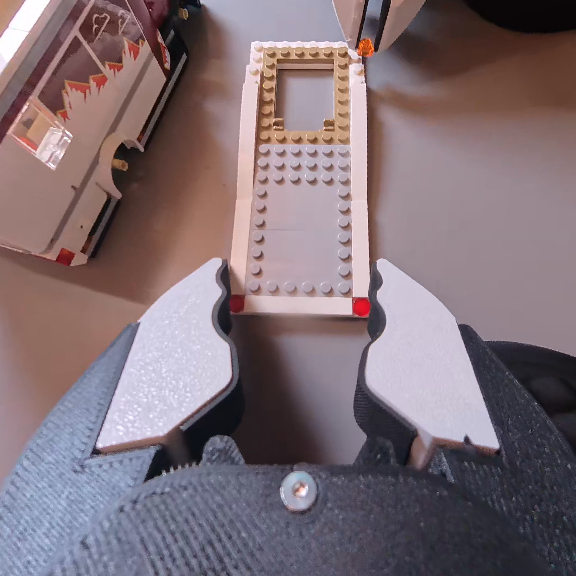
> In this picture, how far from the camera is the spot at pixel (499, 33)? I need it in meters.
Somewhere near 0.172 m.
> Which one's nearer, the spot at pixel (372, 293) or the spot at pixel (547, 65)?
The spot at pixel (372, 293) is nearer the lens.
> Distance from the spot at pixel (499, 33) to the spot at pixel (547, 65)? I need it in meters.
roughly 0.034 m
> In this picture, how far from the camera is the spot at pixel (43, 334)? I need it in meters.
Maybe 0.146 m.
> Where along the depth axis is the spot at pixel (303, 214), counting from the camera? I need it in meters.
Maybe 0.147 m.
> camera to the spot at pixel (212, 331) distance pls
I need it in meters.
0.088 m, roughly.
